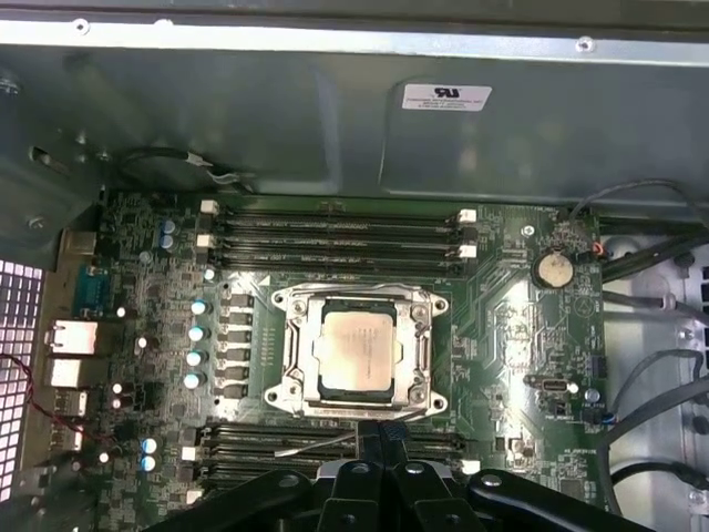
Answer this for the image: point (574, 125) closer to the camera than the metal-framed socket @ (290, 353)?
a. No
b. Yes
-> b.
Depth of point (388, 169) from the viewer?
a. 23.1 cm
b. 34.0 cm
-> a.
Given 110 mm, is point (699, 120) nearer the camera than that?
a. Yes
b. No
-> b.
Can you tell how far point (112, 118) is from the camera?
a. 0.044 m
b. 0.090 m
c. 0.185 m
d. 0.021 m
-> c.
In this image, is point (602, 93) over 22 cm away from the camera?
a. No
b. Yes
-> a.
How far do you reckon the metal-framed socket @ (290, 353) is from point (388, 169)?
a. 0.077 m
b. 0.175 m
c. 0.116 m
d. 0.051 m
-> c.
